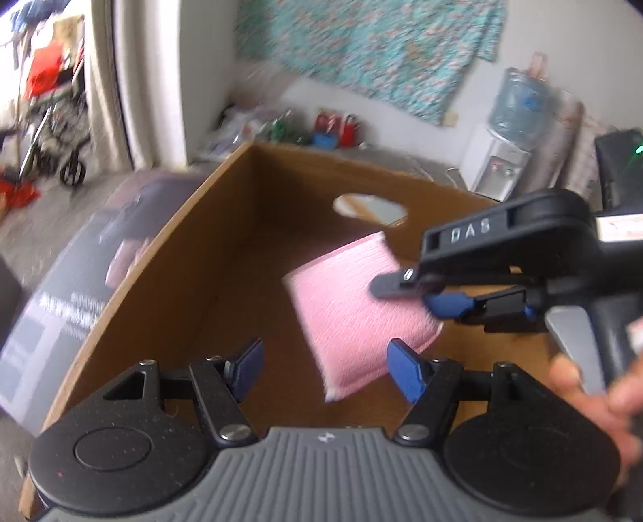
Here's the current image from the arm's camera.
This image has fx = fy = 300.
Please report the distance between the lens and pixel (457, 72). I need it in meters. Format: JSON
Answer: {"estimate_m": 1.267}
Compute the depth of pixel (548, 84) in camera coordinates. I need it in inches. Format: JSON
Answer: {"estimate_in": 40.5}
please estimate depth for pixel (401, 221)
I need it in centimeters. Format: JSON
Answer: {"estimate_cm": 32.7}
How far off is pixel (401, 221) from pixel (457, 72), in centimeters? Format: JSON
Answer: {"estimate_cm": 148.4}
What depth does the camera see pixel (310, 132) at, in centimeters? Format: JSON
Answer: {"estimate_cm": 174.5}
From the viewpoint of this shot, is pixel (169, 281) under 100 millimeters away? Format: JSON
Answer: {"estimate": false}
